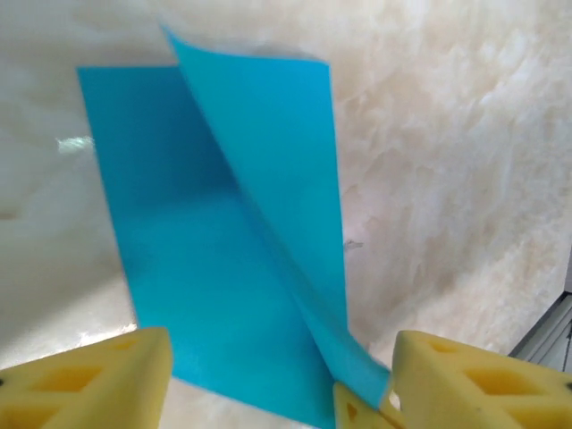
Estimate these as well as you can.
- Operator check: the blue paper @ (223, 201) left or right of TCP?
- My answer: left.
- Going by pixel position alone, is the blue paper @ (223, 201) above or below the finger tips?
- In the picture, the blue paper @ (223, 201) is above the finger tips.
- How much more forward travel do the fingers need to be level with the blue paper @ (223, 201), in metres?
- 0.048m.
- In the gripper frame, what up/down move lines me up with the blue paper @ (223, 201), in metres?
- Move 0.021m up.
